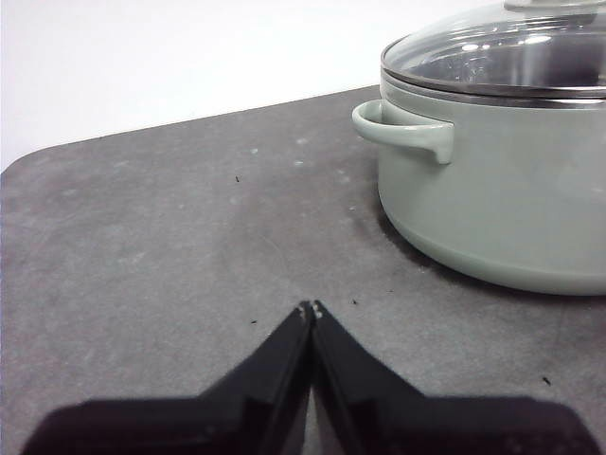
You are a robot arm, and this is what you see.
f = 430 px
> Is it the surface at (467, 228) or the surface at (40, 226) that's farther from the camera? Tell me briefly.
Farther: the surface at (40, 226)
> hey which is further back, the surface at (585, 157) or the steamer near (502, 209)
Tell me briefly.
The steamer near (502, 209) is the more distant one.
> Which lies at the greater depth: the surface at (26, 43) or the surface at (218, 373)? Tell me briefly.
The more distant is the surface at (26, 43).
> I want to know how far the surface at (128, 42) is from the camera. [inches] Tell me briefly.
Somewhere near 26.8 inches.
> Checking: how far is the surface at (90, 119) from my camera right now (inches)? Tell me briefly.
Estimated at 28.5 inches.
